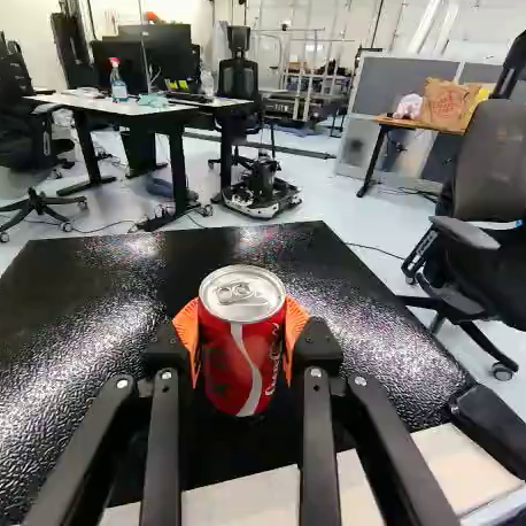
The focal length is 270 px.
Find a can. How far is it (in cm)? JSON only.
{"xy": [242, 296], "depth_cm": 17.0}
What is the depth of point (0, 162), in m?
1.59
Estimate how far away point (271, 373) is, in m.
0.19
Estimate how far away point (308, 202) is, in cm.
262.2
